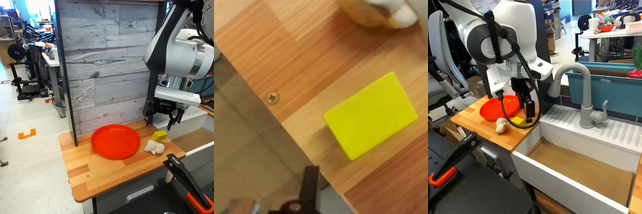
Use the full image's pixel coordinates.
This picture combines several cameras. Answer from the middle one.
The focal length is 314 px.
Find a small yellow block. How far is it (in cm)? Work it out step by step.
Location: (371, 116)
Endpoints: (335, 138), (406, 94)
Size in the image = √((406 − 335)² + (138 − 94)²) = 84 px
Actual size ≈ 3.9 cm
Distance from the camera = focal length × actual size ÷ size in the image = 314 × 3.9 ÷ 84 = 14.6 cm
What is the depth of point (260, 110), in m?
0.262
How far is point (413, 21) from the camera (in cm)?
15.0
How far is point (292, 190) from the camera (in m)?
0.290
